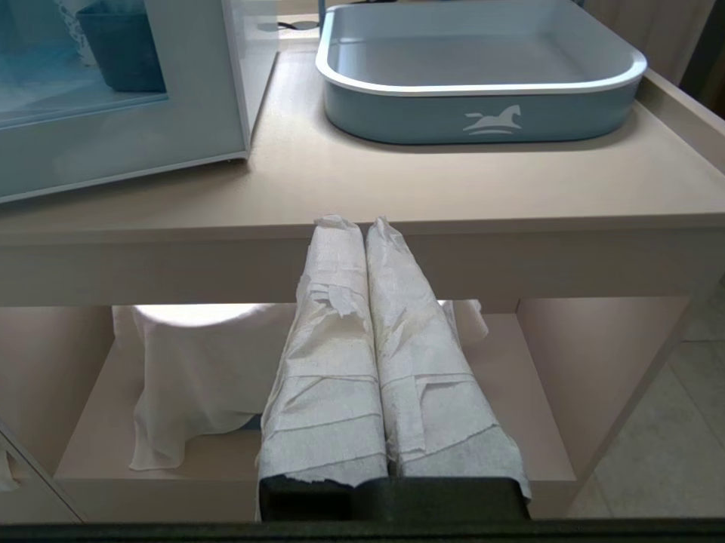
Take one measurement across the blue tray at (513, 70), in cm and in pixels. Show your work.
True size ~ 32.6 cm
Endpoints: (321, 76), (647, 67)
Size in pixels = sqrt((647 - 321)**2 + (76 - 67)**2) = 326 px
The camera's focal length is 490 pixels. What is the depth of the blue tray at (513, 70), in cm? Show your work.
Distance = focal length * true size / size in pixels = 490 * 32.6 / 326 = 49.0 cm
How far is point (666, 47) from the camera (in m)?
0.969
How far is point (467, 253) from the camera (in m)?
0.429
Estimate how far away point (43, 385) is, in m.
0.757
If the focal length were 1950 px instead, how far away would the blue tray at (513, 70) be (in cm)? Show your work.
Distance = focal length * true size / size in pixels = 1950 * 32.6 / 326 = 195.0 cm
